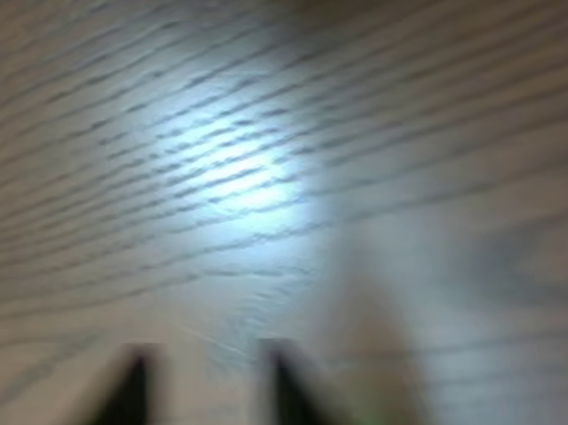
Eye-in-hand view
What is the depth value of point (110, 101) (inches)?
Looks like 5.1 in.

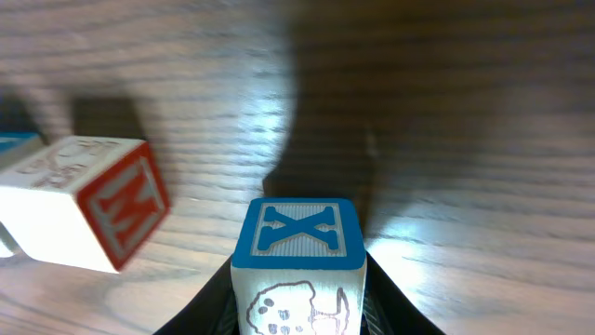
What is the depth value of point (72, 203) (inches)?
Looks like 2.9 in.

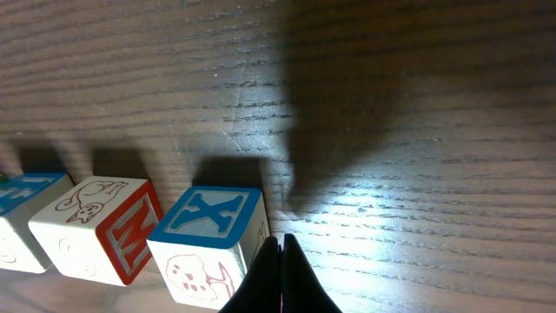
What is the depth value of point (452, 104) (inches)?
Looks like 2.9 in.

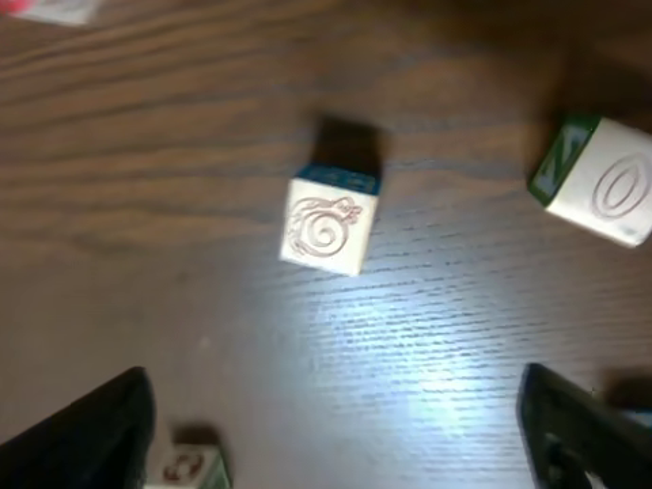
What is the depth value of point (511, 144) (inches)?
Looks like 6.3 in.

